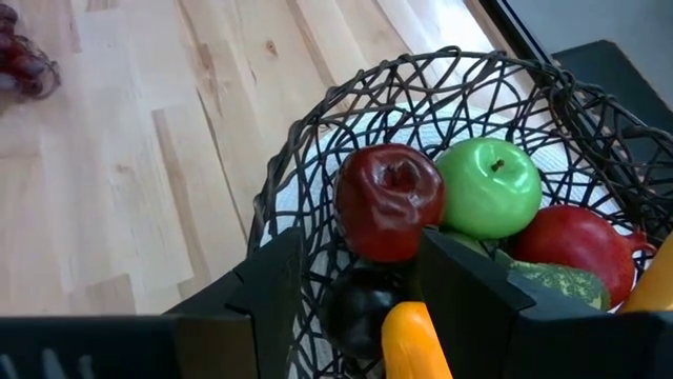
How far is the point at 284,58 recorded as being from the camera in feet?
1.139

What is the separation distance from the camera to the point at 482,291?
6.8 centimetres

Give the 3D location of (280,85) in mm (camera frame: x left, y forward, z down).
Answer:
(53, 334, -98)

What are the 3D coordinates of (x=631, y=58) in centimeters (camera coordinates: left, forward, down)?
(-148.1, 169.1, -63.8)

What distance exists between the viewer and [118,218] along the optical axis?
26.4 cm

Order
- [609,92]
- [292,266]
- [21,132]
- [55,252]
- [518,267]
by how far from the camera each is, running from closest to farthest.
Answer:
[292,266], [518,267], [55,252], [21,132], [609,92]

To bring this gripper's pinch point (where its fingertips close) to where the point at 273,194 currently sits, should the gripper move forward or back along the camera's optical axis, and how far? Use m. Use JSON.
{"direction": "forward", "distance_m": 0.073}

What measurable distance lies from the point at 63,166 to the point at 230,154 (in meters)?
0.130

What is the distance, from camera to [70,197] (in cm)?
26.4

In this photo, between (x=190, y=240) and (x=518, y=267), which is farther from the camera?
(x=190, y=240)

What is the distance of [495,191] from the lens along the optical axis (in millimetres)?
232

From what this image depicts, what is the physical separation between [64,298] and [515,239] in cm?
32.8

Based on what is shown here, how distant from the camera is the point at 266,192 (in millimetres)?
177

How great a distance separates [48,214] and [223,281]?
10.60 inches

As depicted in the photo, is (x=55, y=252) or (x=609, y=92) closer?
(x=55, y=252)

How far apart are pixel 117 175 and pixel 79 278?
82mm

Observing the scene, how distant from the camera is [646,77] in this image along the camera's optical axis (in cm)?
165.7

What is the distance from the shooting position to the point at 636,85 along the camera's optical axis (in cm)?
162.1

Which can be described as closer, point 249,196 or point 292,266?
point 292,266

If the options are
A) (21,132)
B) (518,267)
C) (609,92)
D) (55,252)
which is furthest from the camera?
(609,92)

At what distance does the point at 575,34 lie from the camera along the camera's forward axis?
5.578ft

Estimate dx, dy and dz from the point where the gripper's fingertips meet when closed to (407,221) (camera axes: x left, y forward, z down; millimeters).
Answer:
(-33, 98, 3)

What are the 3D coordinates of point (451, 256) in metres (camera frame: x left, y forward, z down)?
(-0.028, 0.082, 0.017)

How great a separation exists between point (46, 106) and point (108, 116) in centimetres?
5.0

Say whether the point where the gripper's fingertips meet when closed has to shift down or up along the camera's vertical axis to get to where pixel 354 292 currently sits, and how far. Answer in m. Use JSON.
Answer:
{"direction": "down", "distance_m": 0.049}

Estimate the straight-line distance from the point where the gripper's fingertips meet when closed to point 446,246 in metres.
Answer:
0.028

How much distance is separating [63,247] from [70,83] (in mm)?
149
